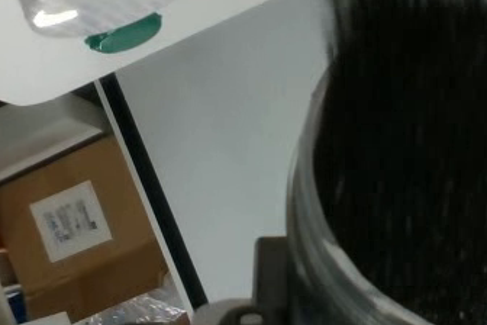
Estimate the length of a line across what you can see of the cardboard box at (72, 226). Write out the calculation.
True span ≈ 22.8 cm
Opposite edges: (47, 164), (106, 308)
Span in the image = √((106 − 47)² + (308 − 164)²) = 156 px
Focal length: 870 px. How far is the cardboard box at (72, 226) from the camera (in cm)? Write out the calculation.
Distance from the camera = focal length × true span ÷ span in the image = 870 × 22.8 ÷ 156 = 127.2 cm
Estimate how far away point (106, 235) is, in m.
1.283
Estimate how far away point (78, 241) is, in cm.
128.6
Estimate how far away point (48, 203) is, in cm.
128.8
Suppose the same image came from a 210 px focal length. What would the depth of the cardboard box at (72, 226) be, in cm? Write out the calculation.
Distance from the camera = focal length × true span ÷ span in the image = 210 × 22.8 ÷ 156 = 30.7 cm
